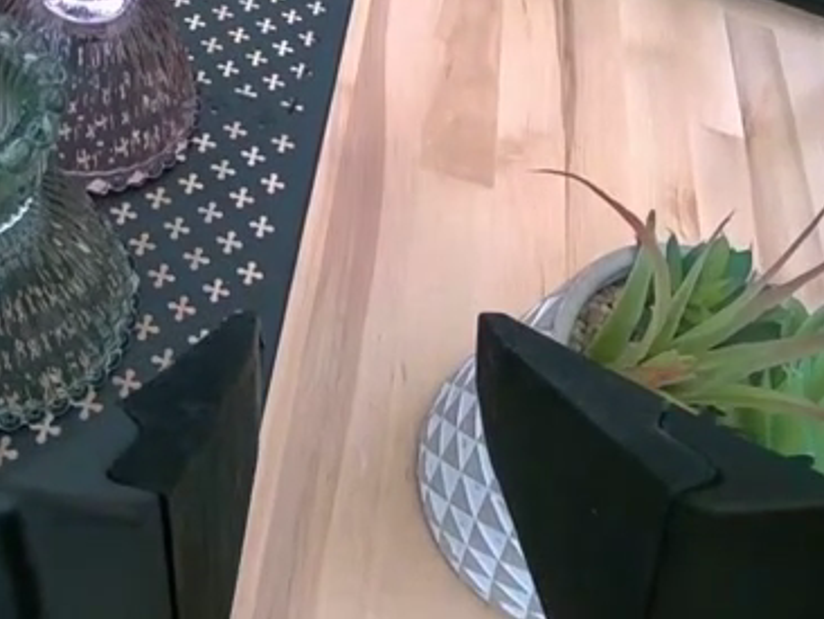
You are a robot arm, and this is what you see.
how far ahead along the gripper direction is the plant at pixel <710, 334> 3.3 in
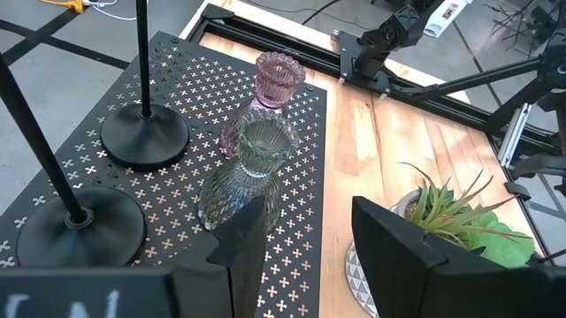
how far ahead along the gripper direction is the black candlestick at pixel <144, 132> 4.7 in
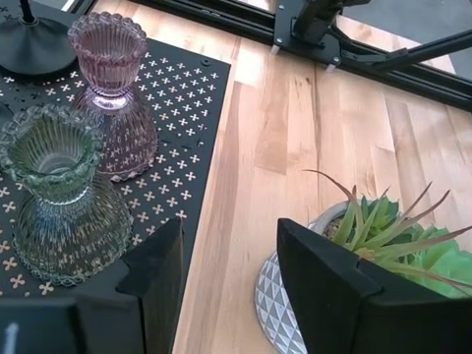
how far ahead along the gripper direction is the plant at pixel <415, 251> 3.4 in
